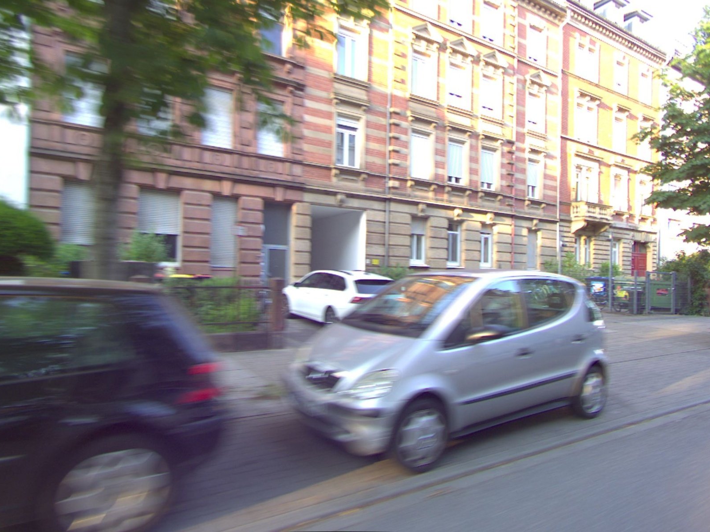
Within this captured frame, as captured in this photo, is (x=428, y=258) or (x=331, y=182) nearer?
(x=331, y=182)

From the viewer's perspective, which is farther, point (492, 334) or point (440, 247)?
point (440, 247)

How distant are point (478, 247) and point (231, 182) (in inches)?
488

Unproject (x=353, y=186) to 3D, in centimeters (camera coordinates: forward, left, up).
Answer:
(1750, 9, 305)

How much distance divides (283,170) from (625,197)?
2386cm

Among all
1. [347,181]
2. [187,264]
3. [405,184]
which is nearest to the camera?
[187,264]

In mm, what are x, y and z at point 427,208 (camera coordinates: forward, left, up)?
(19383, -3189, 2425)

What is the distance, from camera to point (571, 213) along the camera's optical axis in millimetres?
25066

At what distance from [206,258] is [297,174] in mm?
4550

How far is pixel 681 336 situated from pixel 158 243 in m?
14.0

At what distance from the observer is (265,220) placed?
52.3 feet

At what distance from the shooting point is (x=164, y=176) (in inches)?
540

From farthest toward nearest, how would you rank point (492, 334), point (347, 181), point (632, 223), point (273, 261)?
point (632, 223)
point (347, 181)
point (273, 261)
point (492, 334)

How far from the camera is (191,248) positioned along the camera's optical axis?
14.1 m

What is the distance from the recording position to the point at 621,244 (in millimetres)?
28353

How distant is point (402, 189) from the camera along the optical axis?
61.1ft

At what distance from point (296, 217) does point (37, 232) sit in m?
9.47

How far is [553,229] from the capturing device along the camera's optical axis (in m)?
24.5

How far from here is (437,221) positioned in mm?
19744

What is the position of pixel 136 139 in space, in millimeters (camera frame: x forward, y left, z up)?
(4437, 2249, 1248)

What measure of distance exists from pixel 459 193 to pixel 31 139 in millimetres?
16251

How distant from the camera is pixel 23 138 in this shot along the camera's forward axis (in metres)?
11.7

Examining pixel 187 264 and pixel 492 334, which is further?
pixel 187 264
